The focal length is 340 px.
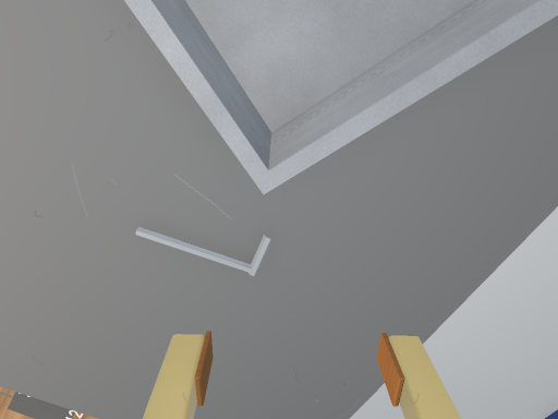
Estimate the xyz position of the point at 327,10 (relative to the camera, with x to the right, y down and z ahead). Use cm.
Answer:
(2.3, -9.3, 16.1)

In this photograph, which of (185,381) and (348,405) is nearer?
(185,381)

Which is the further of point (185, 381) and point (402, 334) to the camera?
point (402, 334)

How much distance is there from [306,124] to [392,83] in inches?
1.56

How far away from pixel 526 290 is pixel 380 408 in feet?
2.389

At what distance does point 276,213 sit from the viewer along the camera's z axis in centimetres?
20.7

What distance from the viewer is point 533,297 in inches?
46.41

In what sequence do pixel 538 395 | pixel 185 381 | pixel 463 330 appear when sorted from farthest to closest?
pixel 538 395 > pixel 463 330 > pixel 185 381

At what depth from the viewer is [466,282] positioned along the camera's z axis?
0.228 metres

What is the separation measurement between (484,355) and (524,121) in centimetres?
140.6

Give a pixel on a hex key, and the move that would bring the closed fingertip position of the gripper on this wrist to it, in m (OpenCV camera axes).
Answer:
(209,253), offset (-0.049, -0.024, 0.082)

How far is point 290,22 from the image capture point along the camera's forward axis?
0.163 meters

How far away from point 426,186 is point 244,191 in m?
0.106

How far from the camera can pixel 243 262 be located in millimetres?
218

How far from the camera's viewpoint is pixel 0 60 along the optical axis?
172mm

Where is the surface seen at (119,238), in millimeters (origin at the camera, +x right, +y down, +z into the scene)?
(-99, 18, 214)

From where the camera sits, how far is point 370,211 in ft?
0.678

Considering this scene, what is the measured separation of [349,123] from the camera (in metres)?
0.117
